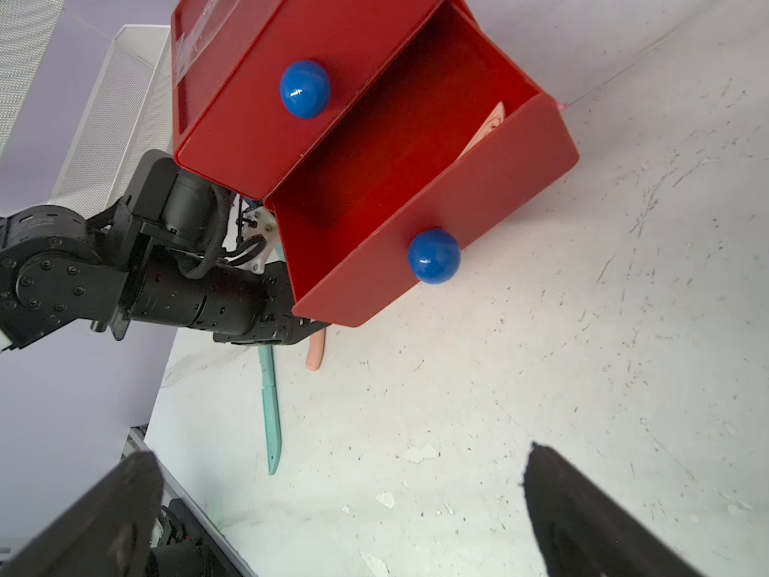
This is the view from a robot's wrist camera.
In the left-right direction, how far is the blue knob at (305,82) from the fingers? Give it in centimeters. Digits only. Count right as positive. -1.9
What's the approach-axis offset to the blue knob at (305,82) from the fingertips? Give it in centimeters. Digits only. 18.0
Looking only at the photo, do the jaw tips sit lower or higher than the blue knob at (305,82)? lower
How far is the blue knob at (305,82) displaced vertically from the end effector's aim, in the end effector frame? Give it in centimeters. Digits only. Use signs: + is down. -6.8
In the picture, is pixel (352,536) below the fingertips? yes
